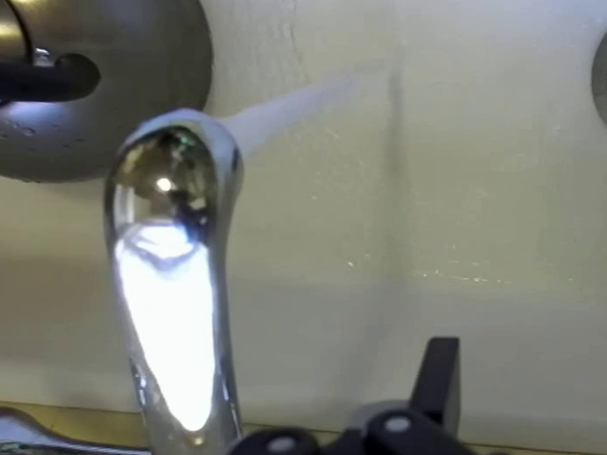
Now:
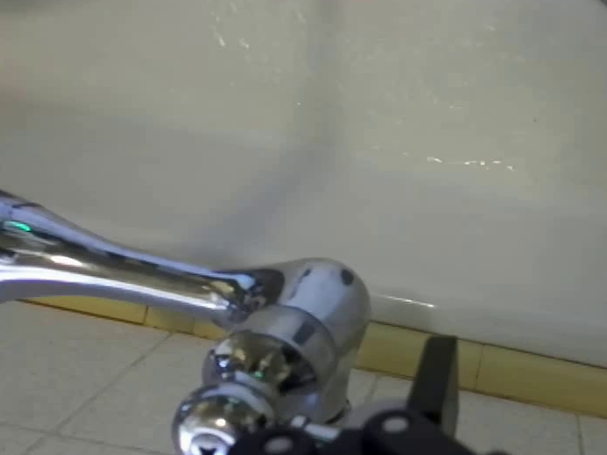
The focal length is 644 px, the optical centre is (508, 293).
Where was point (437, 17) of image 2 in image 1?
[487, 166]
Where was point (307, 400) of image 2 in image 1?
out of view
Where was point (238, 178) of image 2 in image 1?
[335, 321]
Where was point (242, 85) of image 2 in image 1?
[324, 237]
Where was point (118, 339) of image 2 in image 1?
out of view
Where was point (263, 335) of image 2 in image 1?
out of view
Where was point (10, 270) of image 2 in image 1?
out of view
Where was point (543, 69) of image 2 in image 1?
[579, 199]
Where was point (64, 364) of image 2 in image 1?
out of view
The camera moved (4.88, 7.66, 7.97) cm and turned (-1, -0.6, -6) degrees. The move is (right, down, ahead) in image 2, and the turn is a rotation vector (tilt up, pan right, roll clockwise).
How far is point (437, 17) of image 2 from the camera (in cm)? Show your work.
In image 1: (487, 166)
Lens distortion: small
With the camera's turn undone = (487, 166) rotated by (1, 0.6, 6) degrees = (508, 153)
Shift in y = 153 - 17 = 136 px
Pixels from centre = 153 - 293 = -140 px
Depth = (focal length · move down - pixels from centre · move ahead) / shift = (644 · 7.66 - (-140) · 7.97) / 136 = (4933.04 - (-1115.8)) / 136 = 6048.84 / 136 = 44.5 cm
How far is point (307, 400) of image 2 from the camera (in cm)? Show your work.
In image 1: out of view, so can't triangulate
Depth by eye ≈ 16.4 cm
